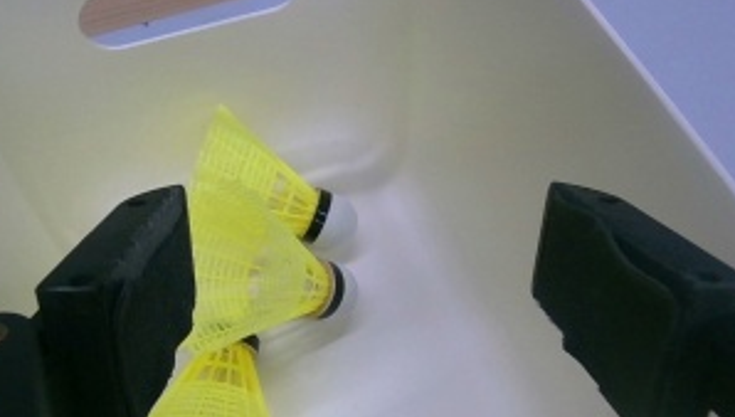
The spot at x=442, y=245 — depth in m?
about 0.266 meters

What depth does the camera see the spot at x=376, y=378 at in m?
about 0.240 meters

Estimate the distance from the camera to the spot at x=630, y=368. Report lengths in m.
about 0.083 meters

At what distance from the camera does the spot at x=252, y=383 appear in m?
about 0.202 meters

Please tell me the depth of the spot at x=247, y=297 as seen from the camera. Report lengths in m.
about 0.221 meters

